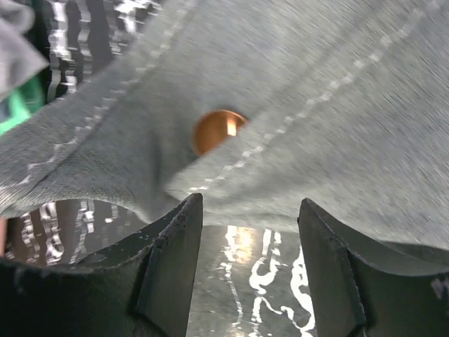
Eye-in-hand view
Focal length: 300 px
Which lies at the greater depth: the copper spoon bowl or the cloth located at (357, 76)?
copper spoon bowl
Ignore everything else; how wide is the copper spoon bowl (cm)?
2.8
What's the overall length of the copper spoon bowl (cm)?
4.7
